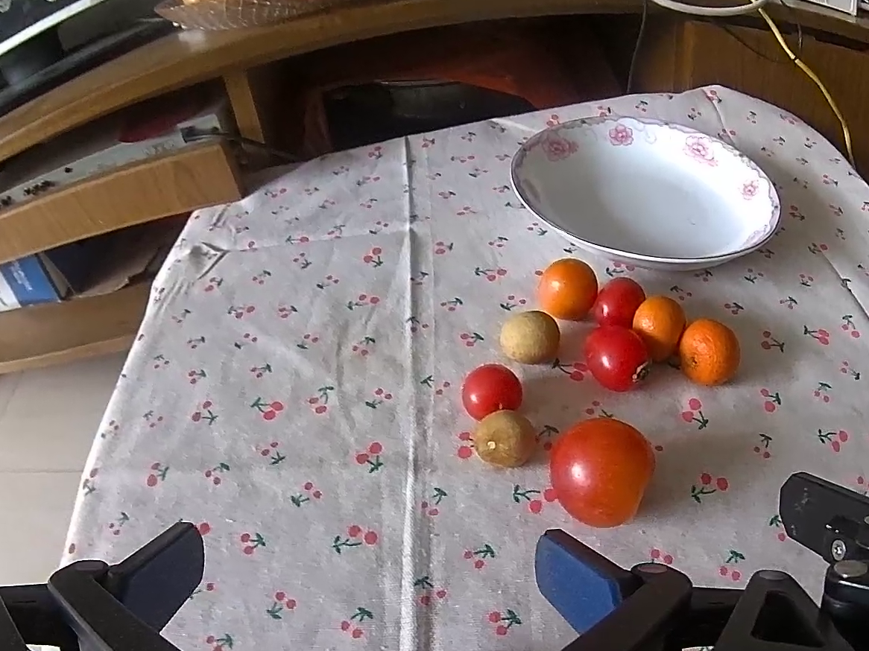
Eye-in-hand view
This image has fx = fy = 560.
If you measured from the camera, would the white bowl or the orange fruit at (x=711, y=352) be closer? The orange fruit.
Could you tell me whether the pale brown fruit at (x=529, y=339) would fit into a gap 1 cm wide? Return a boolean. False
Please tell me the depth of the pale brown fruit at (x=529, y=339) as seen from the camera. 26.1 cm.
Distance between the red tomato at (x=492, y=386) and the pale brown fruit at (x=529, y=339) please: 3.5 cm.
